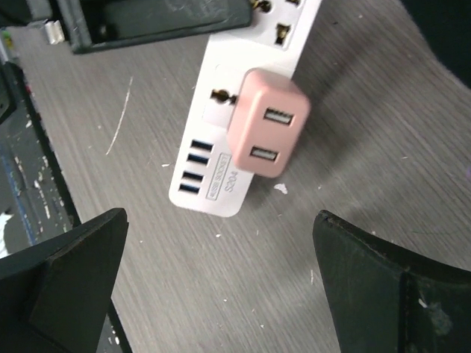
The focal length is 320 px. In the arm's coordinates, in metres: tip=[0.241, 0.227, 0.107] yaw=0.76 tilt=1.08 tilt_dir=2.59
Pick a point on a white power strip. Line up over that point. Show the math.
White power strip: pixel (208, 184)
Going straight down, the gripper lands at: (275, 220)
Offset right in the picture ≈ -0.026 m
Offset up in the picture ≈ 0.021 m
Picture right, in the arm's axes = (cos(yaw), sin(yaw)) = (cos(0.76), sin(0.76)) = (0.725, 0.689)
Picture up, in the arm's axes = (-sin(yaw), cos(yaw)) = (-0.689, 0.725)
Move = offset right * picture right + offset up * picture up = -0.026 * (0.725, 0.689) + 0.021 * (-0.689, 0.725) = (-0.033, -0.003) m
Target = tip + move = (0.241, 0.227) + (-0.033, -0.003) = (0.208, 0.224) m
Distance to move = sqrt((-0.033)^2 + (-0.003)^2) = 0.033 m
Lined up to begin with (within 0.02 m)? 0.033 >= 0.02, so no
